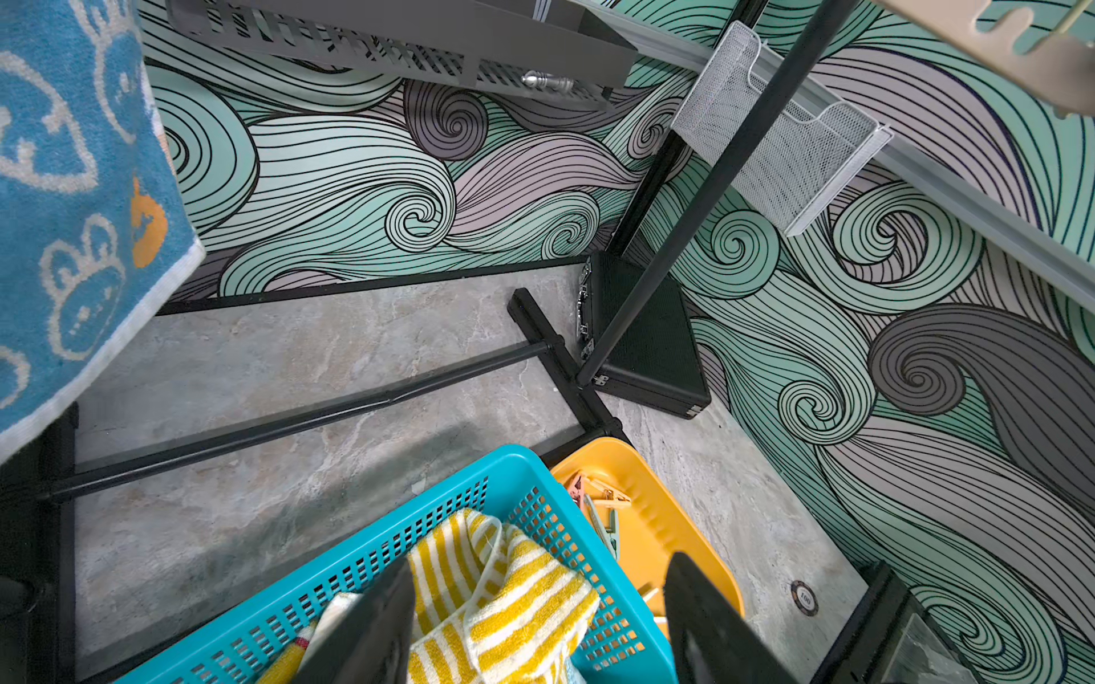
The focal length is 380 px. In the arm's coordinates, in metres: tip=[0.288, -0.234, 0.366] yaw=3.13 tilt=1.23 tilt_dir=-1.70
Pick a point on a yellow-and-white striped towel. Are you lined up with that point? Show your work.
Yellow-and-white striped towel: pixel (503, 609)
Where the gripper would land if lowered straight down: (430, 667)
Gap right in the image ≈ 0.043 m
Gap up in the image ≈ 0.029 m
Image right, in the arm's axes = (cos(yaw), sin(yaw)) = (cos(3.13), sin(3.13)) = (-1.000, 0.012)
Image up, in the arm's axes = (-sin(yaw), cos(yaw)) = (-0.012, -1.000)
Move = gap right × image right + gap up × image up = 0.043 × (-1.000, 0.012) + 0.029 × (-0.012, -1.000) = (-0.043, -0.028) m
Goal = tip + move = (0.288, -0.234) + (-0.043, -0.028) = (0.245, -0.262) m
Distance to move = √((-0.043)² + (-0.028)²) = 0.051 m
Lined up (within 0.02 m)? 0.051 ≥ 0.02, so no
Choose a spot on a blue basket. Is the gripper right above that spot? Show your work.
Blue basket: pixel (507, 485)
Where the gripper would land if lowered straight down: (430, 667)
Gap right in the image ≈ 0.058 m
Gap up in the image ≈ 0.150 m
Image right, in the arm's axes = (cos(yaw), sin(yaw)) = (cos(3.13), sin(3.13)) = (-1.000, 0.012)
Image up, in the arm's axes = (-sin(yaw), cos(yaw)) = (-0.012, -1.000)
Move = gap right × image right + gap up × image up = 0.058 × (-1.000, 0.012) + 0.150 × (-0.012, -1.000) = (-0.060, -0.149) m
Goal = tip + move = (0.288, -0.234) + (-0.060, -0.149) = (0.228, -0.383) m
Distance to move = √((-0.060)² + (-0.149)²) = 0.161 m
Lined up (within 0.02 m)? 0.161 ≥ 0.02, so no
